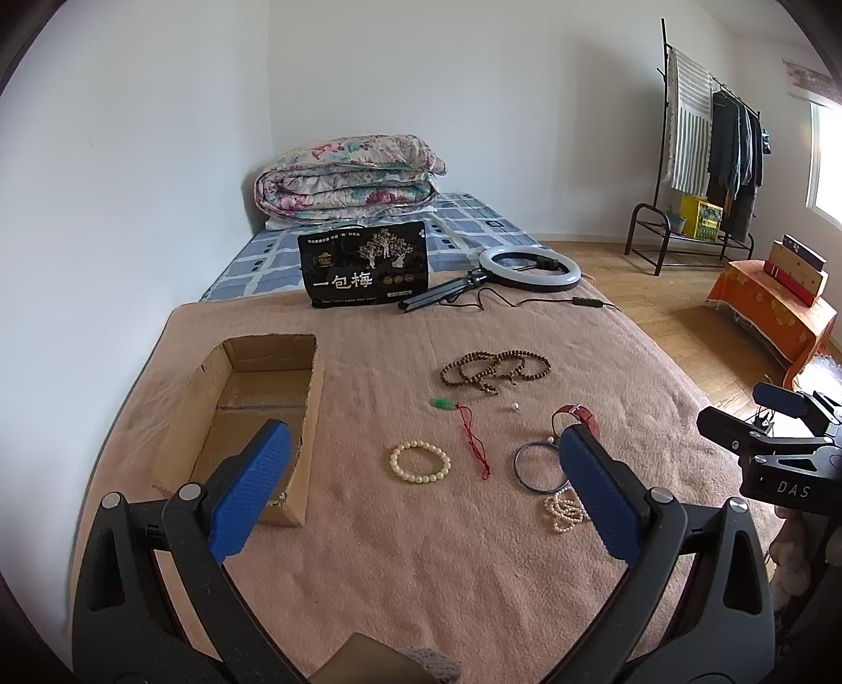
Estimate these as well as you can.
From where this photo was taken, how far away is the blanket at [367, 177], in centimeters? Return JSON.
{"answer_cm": 111.7}
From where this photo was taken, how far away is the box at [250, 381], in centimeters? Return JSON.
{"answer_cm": 43.2}
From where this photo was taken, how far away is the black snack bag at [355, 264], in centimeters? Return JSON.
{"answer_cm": 57.9}
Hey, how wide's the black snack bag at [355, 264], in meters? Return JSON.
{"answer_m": 0.148}
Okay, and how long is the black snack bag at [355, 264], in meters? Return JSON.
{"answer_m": 0.234}
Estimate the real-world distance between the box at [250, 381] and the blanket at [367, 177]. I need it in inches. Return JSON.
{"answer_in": 37.4}
